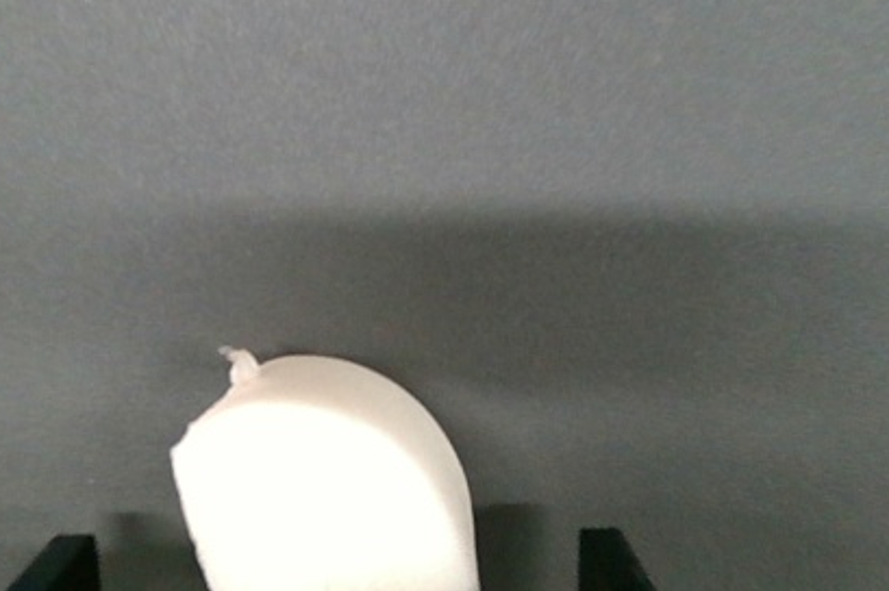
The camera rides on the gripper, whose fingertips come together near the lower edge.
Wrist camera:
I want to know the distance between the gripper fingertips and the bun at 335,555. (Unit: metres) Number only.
0.042
